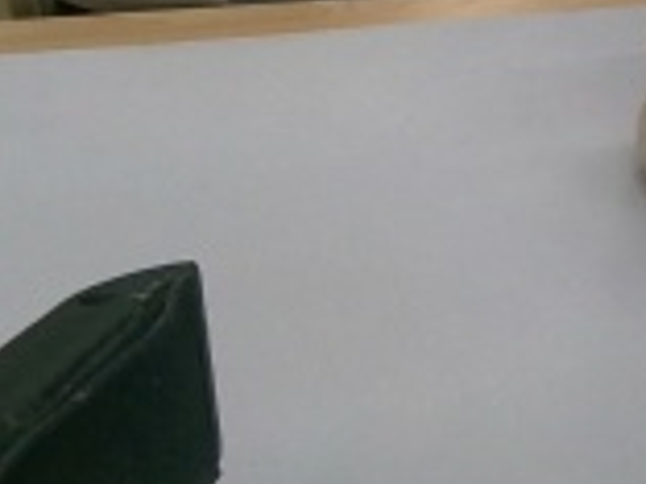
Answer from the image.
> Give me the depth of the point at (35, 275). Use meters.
Depth: 0.275 m.
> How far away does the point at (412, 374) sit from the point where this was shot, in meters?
Maybe 0.231 m.
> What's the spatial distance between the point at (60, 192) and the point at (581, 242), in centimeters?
Close to 16.7 cm.
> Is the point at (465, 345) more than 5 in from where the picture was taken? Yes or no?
yes
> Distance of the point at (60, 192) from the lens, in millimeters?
I'd say 313 mm.
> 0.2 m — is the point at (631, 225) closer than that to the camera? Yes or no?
no
